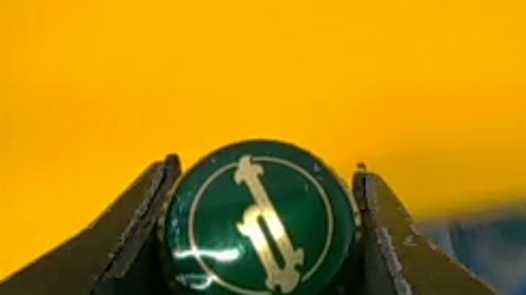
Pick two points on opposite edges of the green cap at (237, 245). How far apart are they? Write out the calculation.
Physical size: about 2.5 cm
Edges: (166, 249), (356, 241)
Size in the image = sqrt((356 - 166)^2 + (249 - 241)^2) = 190 px
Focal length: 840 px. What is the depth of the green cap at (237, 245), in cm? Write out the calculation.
Distance = focal length * physical size / size in the image = 840 * 2.5 / 190 = 11.1 cm
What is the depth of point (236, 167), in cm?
11.8
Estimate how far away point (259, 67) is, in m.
0.28
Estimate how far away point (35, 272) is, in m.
0.10
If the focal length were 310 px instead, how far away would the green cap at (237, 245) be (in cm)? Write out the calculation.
Distance = focal length * physical size / size in the image = 310 * 2.5 / 190 = 4.1 cm
